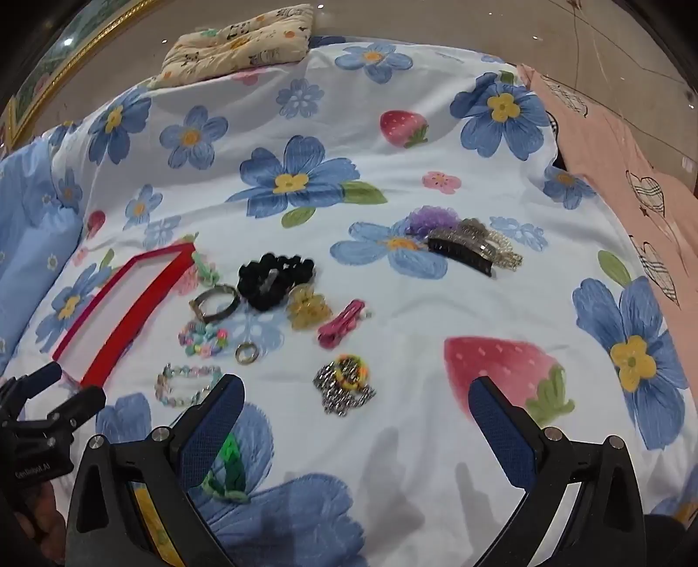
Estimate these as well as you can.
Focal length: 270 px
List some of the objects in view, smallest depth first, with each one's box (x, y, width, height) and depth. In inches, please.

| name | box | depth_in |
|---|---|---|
| silver metal chain | [313, 362, 63, 55] | 7.3 |
| beaded bracelet | [155, 363, 67, 44] | 7.5 |
| yellow beaded ring | [334, 354, 34, 36] | 7.9 |
| pink hair clip | [318, 299, 48, 50] | 8.9 |
| beaded bracelet | [178, 321, 50, 37] | 9.6 |
| yellow hair claw clip | [286, 284, 46, 46] | 9.6 |
| black scrunchie | [237, 253, 77, 58] | 11.0 |
| purple scrunchie | [406, 205, 54, 34] | 13.6 |

